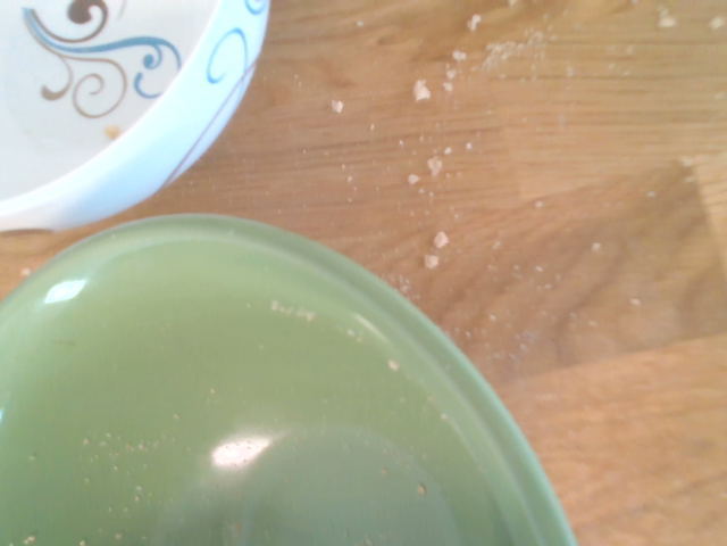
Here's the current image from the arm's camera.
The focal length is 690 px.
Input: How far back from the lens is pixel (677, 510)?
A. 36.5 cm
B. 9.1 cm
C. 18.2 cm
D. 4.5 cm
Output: C. 18.2 cm
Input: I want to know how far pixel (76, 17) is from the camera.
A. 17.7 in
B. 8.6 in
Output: B. 8.6 in
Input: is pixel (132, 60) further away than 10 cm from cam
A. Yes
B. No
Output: A. Yes
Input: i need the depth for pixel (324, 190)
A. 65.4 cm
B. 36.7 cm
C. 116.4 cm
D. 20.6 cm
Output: D. 20.6 cm
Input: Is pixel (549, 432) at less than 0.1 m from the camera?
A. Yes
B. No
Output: B. No
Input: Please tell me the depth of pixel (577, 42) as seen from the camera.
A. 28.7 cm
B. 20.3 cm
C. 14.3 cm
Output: B. 20.3 cm
